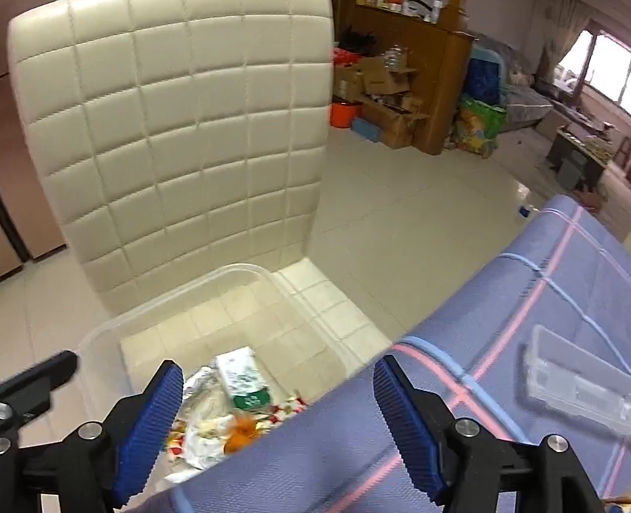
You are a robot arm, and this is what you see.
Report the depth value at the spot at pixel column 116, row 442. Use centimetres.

Somewhere near 6.3 cm.

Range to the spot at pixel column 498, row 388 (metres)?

Approximately 0.186 m.

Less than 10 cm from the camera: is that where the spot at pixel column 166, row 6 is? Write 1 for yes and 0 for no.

0

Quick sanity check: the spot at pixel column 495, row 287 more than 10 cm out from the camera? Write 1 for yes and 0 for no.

1

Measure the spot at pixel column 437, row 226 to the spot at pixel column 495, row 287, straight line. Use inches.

I'd say 55.9 in.

